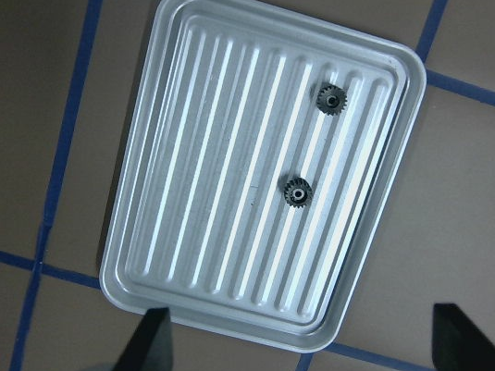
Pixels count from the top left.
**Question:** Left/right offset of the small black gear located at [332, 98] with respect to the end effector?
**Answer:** 3.6 centimetres right

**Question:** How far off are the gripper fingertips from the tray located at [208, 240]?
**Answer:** about 19.7 centimetres

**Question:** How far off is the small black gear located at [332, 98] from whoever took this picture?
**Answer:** about 31.7 centimetres

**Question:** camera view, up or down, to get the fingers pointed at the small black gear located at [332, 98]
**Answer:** up

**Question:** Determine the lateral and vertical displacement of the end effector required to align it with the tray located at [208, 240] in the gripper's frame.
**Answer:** 6.0 centimetres left, 2.7 centimetres down

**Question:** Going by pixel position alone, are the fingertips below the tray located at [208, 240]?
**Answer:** yes

